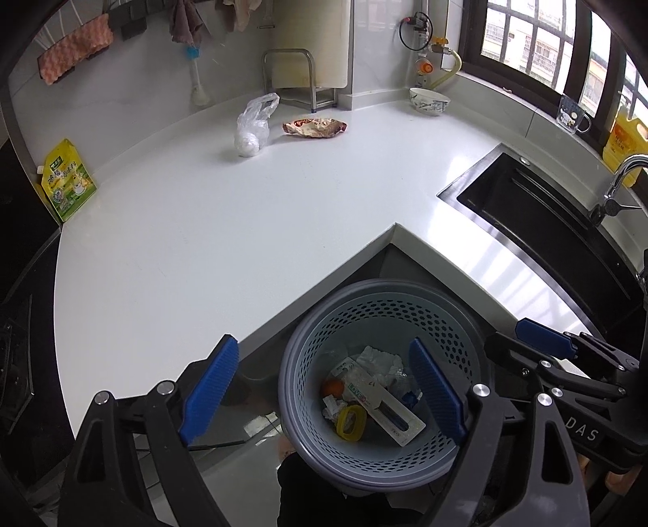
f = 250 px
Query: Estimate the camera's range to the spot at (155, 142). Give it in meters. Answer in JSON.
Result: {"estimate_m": 0.458}
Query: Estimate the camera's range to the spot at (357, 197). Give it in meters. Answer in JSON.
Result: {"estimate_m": 0.314}
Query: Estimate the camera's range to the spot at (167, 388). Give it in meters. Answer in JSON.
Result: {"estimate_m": 0.067}
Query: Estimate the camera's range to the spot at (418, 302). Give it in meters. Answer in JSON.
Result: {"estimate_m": 0.326}
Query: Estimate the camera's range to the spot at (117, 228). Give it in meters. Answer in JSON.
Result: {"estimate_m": 0.298}
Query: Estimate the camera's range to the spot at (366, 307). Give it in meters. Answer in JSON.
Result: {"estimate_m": 0.348}
